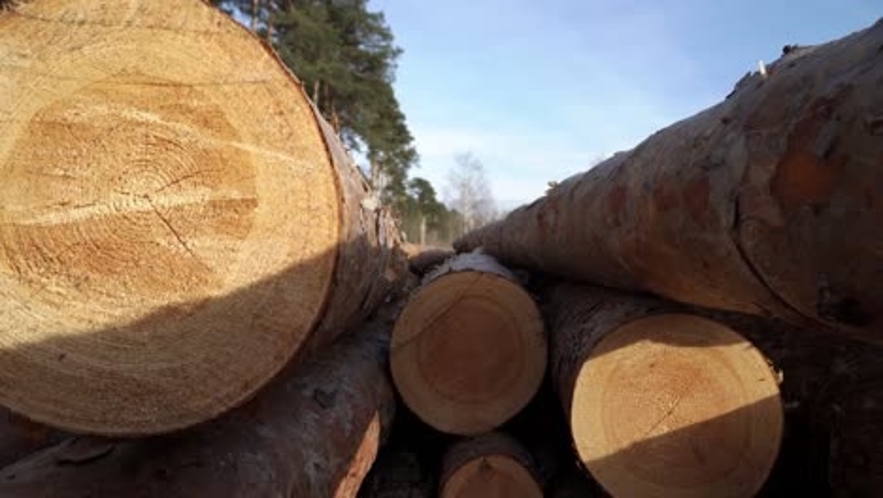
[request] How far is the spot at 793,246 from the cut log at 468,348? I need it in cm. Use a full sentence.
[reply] The segment joining the spot at 793,246 and the cut log at 468,348 has a length of 48.9 cm.
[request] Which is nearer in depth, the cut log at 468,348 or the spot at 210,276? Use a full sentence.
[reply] Of the cut log at 468,348 and the spot at 210,276, nearest the camera position is the spot at 210,276.
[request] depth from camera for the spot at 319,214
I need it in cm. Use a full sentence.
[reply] Relative to the camera, the spot at 319,214 sits at a depth of 64.0 cm.
